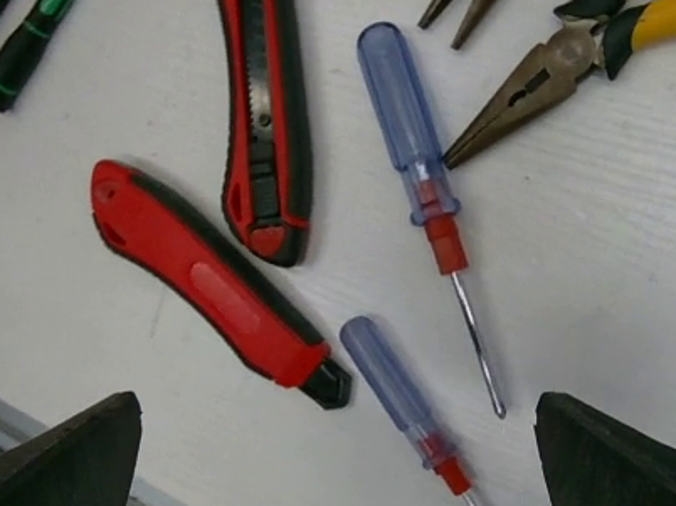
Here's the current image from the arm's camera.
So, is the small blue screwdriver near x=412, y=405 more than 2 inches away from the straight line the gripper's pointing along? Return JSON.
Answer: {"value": true}
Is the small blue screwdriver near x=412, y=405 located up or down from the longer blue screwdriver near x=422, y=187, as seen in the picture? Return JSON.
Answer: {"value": "down"}
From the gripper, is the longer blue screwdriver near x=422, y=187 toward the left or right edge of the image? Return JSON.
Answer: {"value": "right"}
